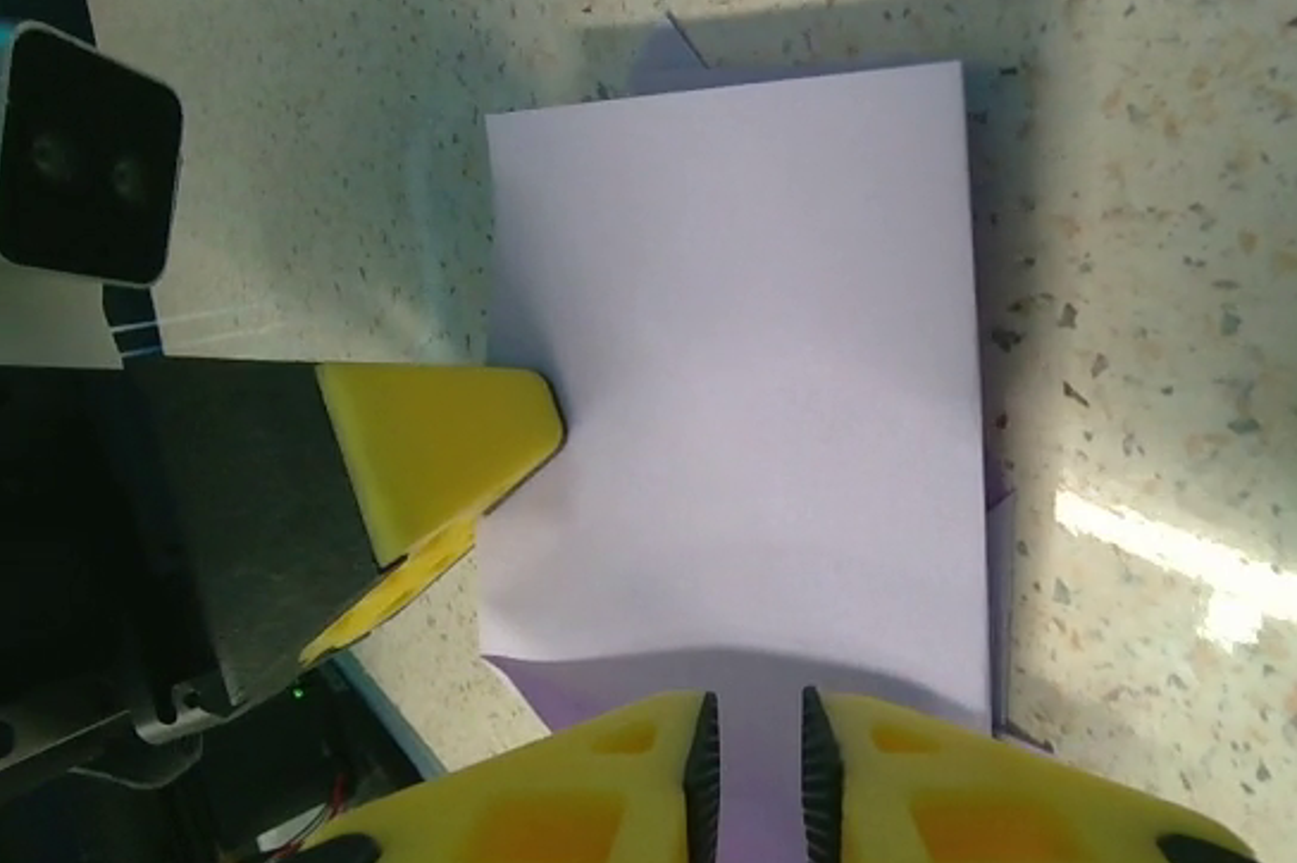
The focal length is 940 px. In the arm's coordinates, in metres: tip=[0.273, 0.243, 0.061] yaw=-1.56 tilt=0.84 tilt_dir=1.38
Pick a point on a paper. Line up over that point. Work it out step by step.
Paper: at (730, 268)
Going straight down, the gripper lands at: (1056, 555)
Error right in the image ≈ -0.052 m
Error up in the image ≈ 0.035 m
Image right, in the arm's axes = (cos(yaw), sin(yaw)) = (cos(-1.56), sin(-1.56)) = (0.011, -1.000)
Image up, in the arm's axes = (-sin(yaw), cos(yaw)) = (1.000, 0.011)
Move = error right * image right + error up * image up = -0.052 * (0.011, -1.000) + 0.035 * (1.000, 0.011) = (0.034, 0.052) m
Target = tip + move = (0.273, 0.243) + (0.034, 0.052) = (0.307, 0.295) m
Length of the move = sqrt(0.034^2 + 0.052^2) = 0.062 m
Already lined up (within 0.02 m)? 0.062 >= 0.02, so no
